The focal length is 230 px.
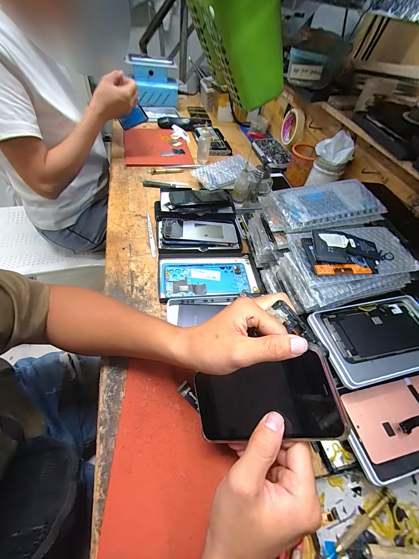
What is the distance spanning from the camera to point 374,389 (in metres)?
0.301

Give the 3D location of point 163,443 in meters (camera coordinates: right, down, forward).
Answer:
(-0.056, 0.199, 0.278)

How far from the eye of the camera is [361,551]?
0.237 metres

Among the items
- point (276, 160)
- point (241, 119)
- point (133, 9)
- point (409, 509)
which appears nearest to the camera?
point (409, 509)

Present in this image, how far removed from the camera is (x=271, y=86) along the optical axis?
10.82 inches

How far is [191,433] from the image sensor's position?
28.7cm

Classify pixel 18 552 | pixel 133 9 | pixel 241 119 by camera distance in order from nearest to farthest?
pixel 18 552, pixel 241 119, pixel 133 9

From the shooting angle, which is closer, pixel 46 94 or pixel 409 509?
pixel 409 509

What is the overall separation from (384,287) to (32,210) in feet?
2.754

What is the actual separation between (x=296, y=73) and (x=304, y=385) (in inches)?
25.53

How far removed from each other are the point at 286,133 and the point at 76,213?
2.253 ft

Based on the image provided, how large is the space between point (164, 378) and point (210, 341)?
0.139 metres

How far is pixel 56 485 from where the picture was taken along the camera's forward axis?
279 mm

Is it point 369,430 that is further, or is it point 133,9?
point 133,9

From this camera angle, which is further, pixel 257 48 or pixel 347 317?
pixel 347 317

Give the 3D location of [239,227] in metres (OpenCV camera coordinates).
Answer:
(0.071, -0.124, 0.541)

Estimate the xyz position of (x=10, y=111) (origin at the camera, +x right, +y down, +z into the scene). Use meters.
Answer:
(-0.363, -0.306, 0.416)

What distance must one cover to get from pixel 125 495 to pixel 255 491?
0.530 ft

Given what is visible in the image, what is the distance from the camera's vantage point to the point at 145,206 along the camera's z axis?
543 millimetres

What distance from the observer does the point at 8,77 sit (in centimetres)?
41.1

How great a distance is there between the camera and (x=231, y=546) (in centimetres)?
17.4

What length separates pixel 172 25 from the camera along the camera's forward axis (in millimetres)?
1185

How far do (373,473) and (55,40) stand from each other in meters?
1.045
